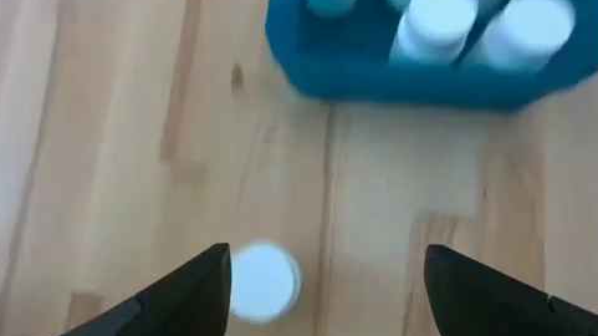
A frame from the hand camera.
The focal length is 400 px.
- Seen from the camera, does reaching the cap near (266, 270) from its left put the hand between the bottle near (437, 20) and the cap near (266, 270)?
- No.
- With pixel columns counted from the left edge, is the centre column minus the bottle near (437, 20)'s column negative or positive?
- Negative.
